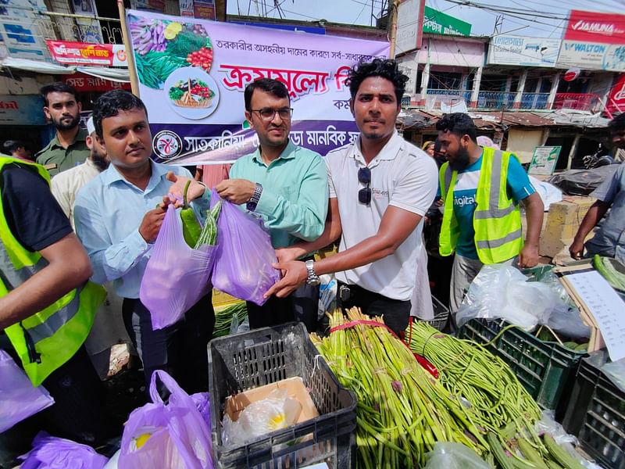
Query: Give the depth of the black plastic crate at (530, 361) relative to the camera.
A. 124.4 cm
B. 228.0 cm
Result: A. 124.4 cm
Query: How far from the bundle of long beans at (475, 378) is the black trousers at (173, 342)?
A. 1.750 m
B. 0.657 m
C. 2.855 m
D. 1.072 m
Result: D. 1.072 m
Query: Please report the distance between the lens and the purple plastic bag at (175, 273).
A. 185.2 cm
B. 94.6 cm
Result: B. 94.6 cm
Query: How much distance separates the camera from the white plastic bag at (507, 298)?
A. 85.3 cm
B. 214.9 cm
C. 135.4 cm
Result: C. 135.4 cm
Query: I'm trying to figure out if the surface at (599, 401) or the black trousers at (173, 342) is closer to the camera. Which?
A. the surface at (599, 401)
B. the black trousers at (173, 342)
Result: A. the surface at (599, 401)
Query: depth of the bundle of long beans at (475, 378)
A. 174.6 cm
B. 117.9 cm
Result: B. 117.9 cm
